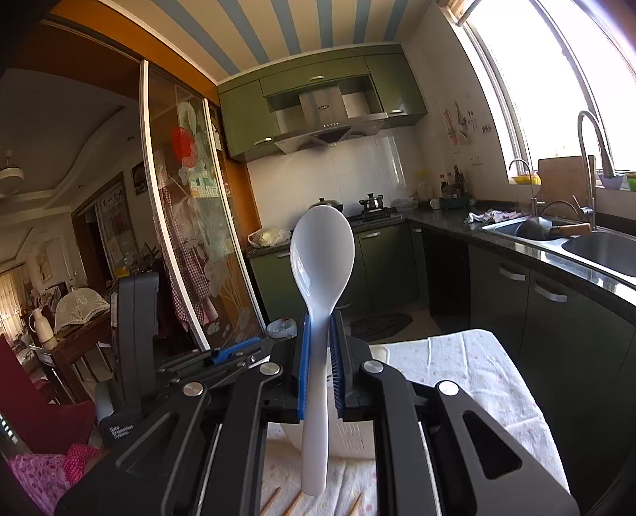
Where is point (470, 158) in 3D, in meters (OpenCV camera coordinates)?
(1.130, -0.759, 1.423)

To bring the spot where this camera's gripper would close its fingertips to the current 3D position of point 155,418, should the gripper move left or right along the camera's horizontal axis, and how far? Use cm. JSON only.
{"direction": "left", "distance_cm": 4.9}

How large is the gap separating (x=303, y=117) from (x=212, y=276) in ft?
5.708

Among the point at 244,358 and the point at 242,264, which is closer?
the point at 244,358

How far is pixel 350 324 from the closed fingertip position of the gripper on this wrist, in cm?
195.5

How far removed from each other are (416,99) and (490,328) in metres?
1.902

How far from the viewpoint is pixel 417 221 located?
59.76 inches

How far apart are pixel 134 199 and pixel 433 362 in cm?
338.6

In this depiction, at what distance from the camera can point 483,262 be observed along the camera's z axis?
0.779 metres

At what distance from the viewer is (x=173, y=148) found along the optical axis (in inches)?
45.09

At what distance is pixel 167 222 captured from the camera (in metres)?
1.051

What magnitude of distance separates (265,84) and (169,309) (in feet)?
6.548

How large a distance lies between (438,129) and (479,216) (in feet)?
3.654

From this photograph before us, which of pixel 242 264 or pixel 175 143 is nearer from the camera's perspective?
pixel 175 143

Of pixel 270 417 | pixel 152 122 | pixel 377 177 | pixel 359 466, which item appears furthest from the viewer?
pixel 377 177

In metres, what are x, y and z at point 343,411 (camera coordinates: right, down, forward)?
(0.009, 0.047, 0.066)

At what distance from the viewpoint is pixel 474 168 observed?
4.620 ft

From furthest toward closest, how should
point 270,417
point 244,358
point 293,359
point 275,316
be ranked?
point 275,316 > point 244,358 > point 293,359 > point 270,417

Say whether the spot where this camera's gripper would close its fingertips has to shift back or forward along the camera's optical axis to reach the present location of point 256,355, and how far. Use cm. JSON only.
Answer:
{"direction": "forward", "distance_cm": 8.0}

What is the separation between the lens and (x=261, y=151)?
2.002 metres

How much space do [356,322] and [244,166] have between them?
1.827m

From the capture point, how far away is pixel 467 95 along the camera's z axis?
1.120m

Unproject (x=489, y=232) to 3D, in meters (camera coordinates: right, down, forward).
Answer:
(0.685, -0.116, 0.790)

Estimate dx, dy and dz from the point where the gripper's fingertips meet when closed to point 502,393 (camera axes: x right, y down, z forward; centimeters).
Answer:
(28.6, 16.6, 12.5)

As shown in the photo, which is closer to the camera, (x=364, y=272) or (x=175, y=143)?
(x=175, y=143)

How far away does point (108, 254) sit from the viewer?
8.912 feet

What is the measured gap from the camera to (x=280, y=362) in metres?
0.086
